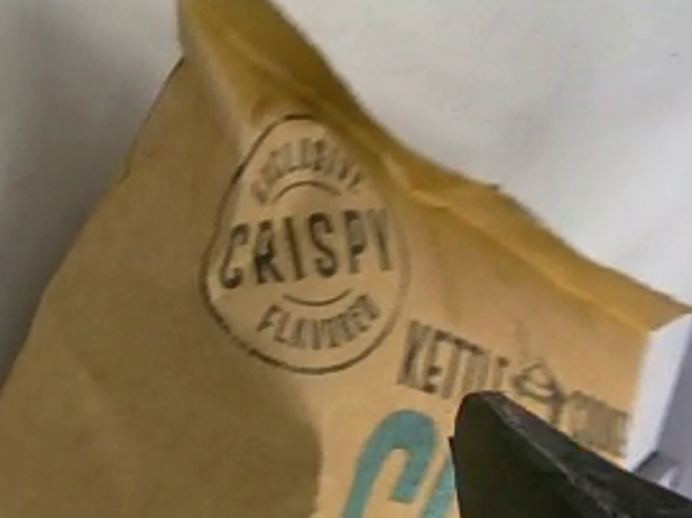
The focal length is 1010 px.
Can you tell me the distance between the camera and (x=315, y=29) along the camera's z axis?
0.845 feet

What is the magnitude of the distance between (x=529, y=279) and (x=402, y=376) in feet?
0.16

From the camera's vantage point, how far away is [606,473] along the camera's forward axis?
11.0 cm

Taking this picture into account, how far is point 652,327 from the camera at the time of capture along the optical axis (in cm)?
26.0

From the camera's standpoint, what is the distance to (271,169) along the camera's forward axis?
170 millimetres

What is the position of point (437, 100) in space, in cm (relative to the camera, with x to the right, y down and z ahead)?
(2.8, -5.0, 32.4)

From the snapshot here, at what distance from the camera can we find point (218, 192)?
16.8cm

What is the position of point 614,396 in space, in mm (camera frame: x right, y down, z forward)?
(62, 32, 242)

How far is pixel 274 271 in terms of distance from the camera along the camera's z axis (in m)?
0.17

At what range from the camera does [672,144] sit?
21.65 inches

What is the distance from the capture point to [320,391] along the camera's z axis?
0.17m

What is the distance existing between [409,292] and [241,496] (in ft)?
0.17

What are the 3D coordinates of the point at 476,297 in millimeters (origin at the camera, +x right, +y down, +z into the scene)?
(26, 8, 209)

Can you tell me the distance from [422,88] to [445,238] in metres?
0.12

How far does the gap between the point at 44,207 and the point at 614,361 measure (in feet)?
0.45

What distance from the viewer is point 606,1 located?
41.2 cm

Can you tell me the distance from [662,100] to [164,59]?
1.165ft

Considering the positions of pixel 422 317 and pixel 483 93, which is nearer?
pixel 422 317

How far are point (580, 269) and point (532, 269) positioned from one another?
0.68 inches
